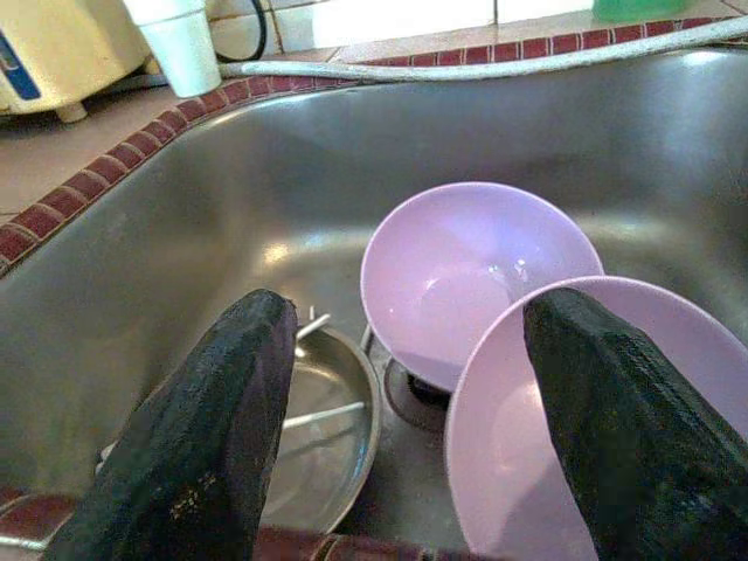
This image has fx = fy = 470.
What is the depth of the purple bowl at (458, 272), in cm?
30.2
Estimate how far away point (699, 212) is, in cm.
32.7
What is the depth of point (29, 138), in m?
0.354
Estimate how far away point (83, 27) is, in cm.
33.8
